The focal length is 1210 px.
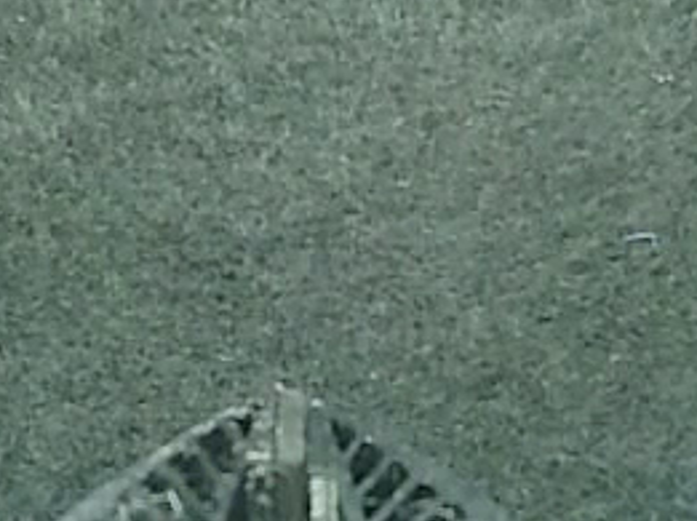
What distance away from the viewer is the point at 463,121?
148 millimetres

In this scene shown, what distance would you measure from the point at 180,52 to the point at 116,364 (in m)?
0.04

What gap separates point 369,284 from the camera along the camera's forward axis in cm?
14.7

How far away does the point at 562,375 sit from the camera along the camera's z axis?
5.70 inches

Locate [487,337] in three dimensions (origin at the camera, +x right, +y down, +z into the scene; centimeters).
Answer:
(1.7, 0.9, 14.6)

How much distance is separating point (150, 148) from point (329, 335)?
0.03 meters

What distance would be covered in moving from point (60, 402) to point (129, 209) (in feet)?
0.08

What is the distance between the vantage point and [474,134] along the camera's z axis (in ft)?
0.48

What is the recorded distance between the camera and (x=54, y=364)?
153 millimetres

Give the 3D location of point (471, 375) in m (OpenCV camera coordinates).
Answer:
(0.015, 0.014, 0.146)

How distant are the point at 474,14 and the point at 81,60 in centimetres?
5.1

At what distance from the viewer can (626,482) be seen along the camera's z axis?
0.14 m

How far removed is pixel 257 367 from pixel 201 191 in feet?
0.08

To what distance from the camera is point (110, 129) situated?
15.6 centimetres

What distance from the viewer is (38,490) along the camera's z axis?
151mm

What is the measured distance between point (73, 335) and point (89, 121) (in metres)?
0.03

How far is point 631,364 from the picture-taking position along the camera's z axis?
14.4 cm

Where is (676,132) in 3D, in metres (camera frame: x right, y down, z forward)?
(0.040, -0.015, 0.147)
